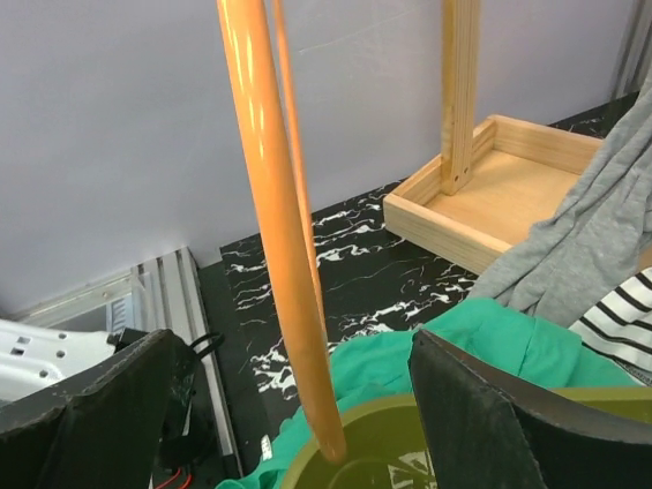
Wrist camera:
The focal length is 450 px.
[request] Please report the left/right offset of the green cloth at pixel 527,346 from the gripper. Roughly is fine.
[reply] 7 inches to the right, approximately.
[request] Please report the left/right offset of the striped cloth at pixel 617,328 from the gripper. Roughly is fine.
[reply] 11 inches to the right, approximately.
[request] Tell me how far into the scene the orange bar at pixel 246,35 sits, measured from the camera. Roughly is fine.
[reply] Depth: 4 inches.
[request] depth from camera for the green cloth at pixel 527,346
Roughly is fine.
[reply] 14 inches or so.
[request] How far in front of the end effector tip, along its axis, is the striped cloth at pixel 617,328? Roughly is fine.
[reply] 5 inches more.
